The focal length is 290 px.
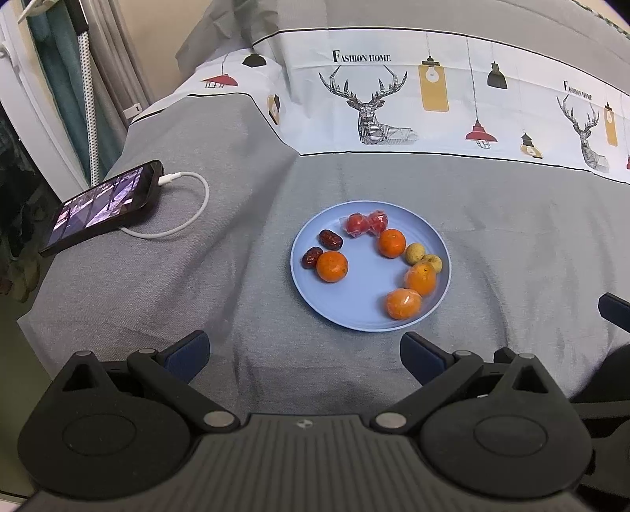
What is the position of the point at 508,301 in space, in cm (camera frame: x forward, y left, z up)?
(31.0, -25.8, -4.9)

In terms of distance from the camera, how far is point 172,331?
0.678 ft

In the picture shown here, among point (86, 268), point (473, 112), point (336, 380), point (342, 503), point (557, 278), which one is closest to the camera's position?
point (342, 503)

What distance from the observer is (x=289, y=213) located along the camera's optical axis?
435 mm

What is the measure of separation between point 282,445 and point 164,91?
3.583 ft

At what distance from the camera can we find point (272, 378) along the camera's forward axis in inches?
11.38

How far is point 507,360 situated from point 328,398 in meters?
0.217

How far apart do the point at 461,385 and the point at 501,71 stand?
0.740 metres

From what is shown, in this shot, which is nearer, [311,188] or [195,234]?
[195,234]

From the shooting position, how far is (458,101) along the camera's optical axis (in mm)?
512

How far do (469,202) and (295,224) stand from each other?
28.9 centimetres

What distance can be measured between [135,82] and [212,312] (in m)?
0.894

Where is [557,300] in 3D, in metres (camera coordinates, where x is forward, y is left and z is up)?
(0.293, -0.347, -0.051)

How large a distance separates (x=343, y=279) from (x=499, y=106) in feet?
1.853

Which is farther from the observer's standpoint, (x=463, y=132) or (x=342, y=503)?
(x=463, y=132)

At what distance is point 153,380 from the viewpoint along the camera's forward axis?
0.072m

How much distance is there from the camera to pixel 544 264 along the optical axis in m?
0.331

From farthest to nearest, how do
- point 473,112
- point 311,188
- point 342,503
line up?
point 473,112 → point 311,188 → point 342,503

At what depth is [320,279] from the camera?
1.177 feet

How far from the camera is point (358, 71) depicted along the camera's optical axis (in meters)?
0.526

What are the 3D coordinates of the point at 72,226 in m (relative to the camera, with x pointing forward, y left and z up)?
(0.222, 0.235, 0.037)

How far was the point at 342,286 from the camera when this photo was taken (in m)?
0.353

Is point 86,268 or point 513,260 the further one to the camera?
point 513,260
